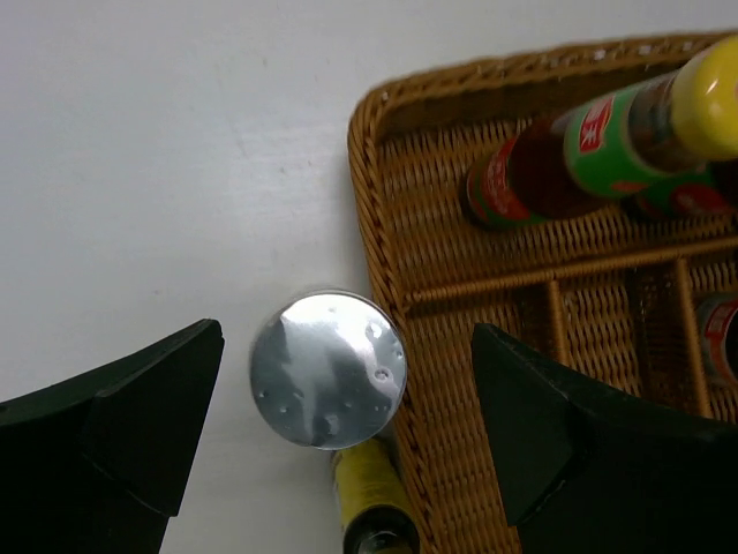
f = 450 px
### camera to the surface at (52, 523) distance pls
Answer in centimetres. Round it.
about 7 cm

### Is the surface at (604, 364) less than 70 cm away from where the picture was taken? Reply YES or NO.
YES

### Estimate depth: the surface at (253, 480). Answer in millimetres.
about 306 mm

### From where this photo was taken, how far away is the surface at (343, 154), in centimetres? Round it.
about 31 cm

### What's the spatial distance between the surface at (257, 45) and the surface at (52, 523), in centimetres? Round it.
about 31 cm

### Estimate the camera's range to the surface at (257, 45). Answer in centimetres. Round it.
about 31 cm

